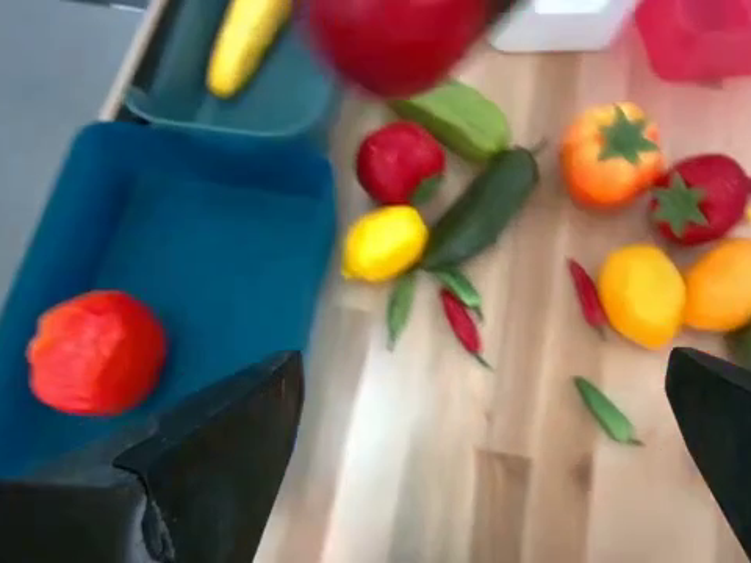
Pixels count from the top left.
**Question:** Given that the teal bin at (283, 108) won't move, must the red tomato at (96, 354) go left or right to reach it? Answer in JSON.
**Answer:** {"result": "right"}

**Question:** Gripper should approach the teal bin at (283, 108). Up or down in the image? Answer in JSON.
**Answer:** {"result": "up"}

